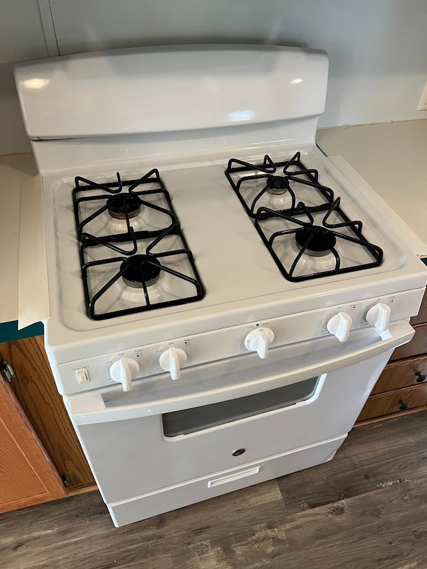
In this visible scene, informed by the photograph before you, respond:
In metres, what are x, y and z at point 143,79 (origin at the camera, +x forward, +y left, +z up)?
(0.94, 0.14, 0.42)

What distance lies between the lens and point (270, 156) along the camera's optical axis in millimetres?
1089

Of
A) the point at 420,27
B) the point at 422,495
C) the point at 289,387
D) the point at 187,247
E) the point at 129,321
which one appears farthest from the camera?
the point at 422,495

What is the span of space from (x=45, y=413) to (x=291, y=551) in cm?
83

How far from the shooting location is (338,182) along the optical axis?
101cm

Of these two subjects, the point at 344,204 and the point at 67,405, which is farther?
the point at 344,204

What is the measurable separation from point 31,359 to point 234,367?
1.23 feet

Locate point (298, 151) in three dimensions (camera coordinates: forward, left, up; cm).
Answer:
(109, -20, 32)

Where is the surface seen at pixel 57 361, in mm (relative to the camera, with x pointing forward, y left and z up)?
(662, 229, -113)

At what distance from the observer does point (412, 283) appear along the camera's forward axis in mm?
802

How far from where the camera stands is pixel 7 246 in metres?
0.86

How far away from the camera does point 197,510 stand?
4.46 ft

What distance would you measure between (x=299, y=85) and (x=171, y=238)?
49cm

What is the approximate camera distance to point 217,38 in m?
1.05

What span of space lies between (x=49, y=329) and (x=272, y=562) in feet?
3.34

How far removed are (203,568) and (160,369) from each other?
2.70ft

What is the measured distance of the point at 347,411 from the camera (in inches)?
44.6

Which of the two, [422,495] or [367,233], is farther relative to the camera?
[422,495]

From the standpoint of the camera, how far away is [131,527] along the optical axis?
52.0 inches

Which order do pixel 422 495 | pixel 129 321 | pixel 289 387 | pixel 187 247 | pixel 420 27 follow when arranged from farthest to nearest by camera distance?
pixel 422 495, pixel 420 27, pixel 289 387, pixel 187 247, pixel 129 321

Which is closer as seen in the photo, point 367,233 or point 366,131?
point 367,233

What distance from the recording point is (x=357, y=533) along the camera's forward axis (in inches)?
52.6

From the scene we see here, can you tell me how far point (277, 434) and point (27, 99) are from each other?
0.91 meters
